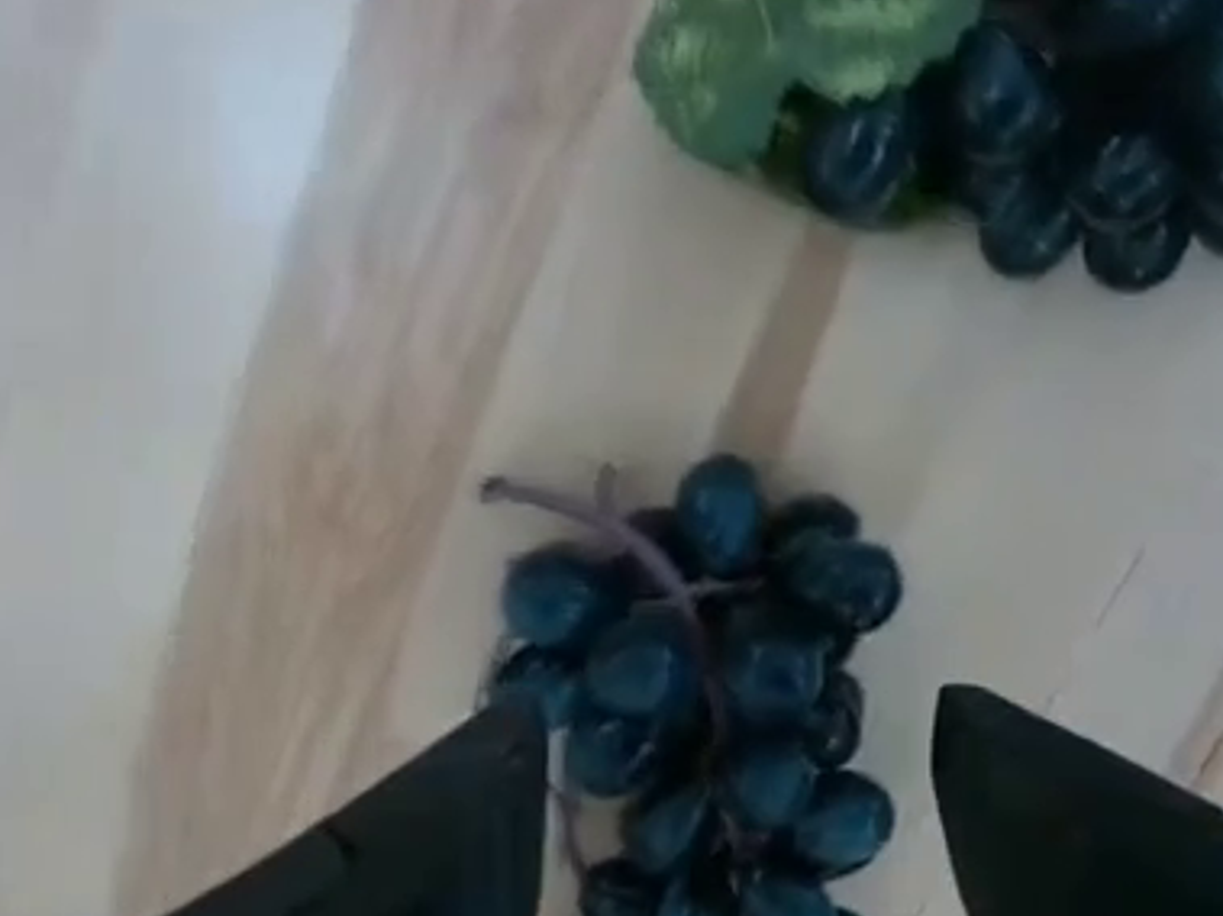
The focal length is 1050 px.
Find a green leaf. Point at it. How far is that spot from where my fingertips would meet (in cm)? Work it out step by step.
Where the fingertips would meet: at (739, 738), depth ≈ 11.0 cm
Green leaf: at (756, 30), depth ≈ 14.6 cm
Forward = object depth - fingertip depth = 14.6 - 11.0 = 3.6 cm
Right of the fingertips ≈ 0.6 cm
Down from the fingertips ≈ -9.3 cm
Distance = √(forward² + right² + down²) = √(3.6² + 0.6² + (-9.3)²) = 10.0 cm
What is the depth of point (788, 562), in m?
0.191
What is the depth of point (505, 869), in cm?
8.5
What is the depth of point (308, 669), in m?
0.223
